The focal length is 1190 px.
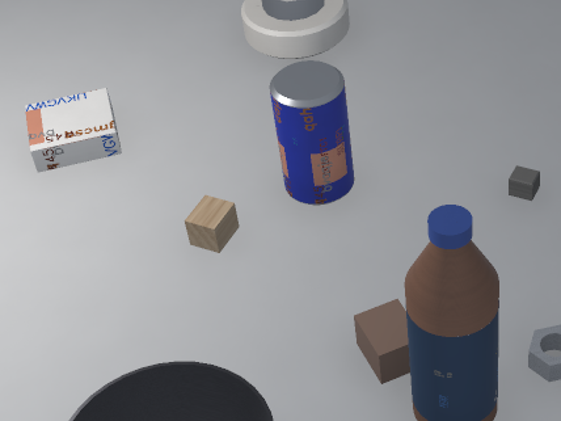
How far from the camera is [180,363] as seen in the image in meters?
0.92

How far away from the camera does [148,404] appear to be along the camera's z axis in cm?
92.9

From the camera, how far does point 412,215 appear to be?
42.63 inches

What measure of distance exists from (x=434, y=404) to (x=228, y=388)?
0.521ft

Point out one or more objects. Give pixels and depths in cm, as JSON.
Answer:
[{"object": "box", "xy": [72, 130], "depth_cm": 118.8}, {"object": "nut", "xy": [551, 363], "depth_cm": 91.2}, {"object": "bottle", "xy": [452, 329], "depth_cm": 81.0}]

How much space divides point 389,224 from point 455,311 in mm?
283

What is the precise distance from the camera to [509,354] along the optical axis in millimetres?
950

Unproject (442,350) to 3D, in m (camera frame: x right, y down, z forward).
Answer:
(0.113, 0.099, 0.828)

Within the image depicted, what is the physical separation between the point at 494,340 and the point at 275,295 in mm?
246

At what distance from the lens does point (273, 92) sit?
104.4 centimetres

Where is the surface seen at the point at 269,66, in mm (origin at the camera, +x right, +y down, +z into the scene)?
(-12, -153, 1278)

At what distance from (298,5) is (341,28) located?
0.05 meters

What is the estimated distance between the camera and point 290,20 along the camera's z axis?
1.27 meters

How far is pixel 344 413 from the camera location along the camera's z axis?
0.93 metres

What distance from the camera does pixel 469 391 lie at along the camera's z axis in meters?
0.86
